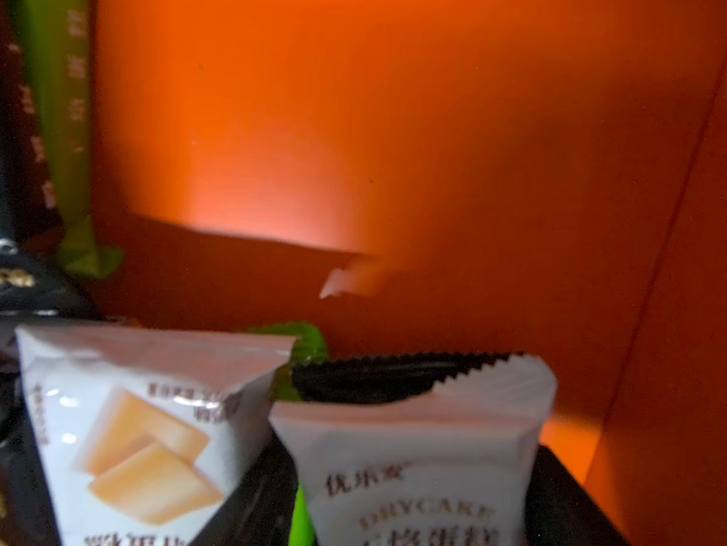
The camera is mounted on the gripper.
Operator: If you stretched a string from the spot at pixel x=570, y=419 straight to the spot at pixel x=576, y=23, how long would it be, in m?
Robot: Roughly 0.092 metres.
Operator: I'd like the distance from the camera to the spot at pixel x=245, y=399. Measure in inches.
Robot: It's about 3.3 inches away.
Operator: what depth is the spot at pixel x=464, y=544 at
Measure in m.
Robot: It's roughly 0.078 metres from the lens.
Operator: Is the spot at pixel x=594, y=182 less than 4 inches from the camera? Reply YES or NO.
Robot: YES
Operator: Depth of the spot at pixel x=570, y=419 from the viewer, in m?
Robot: About 0.107 metres.
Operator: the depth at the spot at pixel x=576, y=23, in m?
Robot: Somewhere near 0.072 metres.
